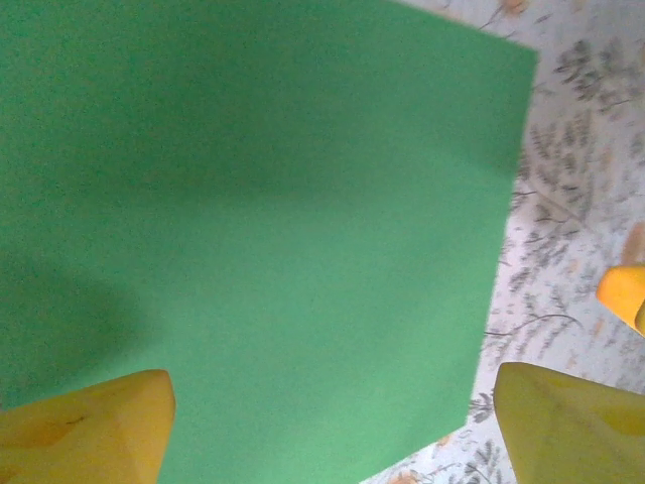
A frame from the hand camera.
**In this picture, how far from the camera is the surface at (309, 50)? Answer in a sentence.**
I'd estimate 4.4 inches.

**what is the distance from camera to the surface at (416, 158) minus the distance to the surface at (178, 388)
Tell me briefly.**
1.2 inches farther.

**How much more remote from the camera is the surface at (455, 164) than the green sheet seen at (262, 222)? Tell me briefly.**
Just about 1.6 inches.

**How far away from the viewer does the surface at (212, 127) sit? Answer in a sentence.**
That's 4.0 inches.

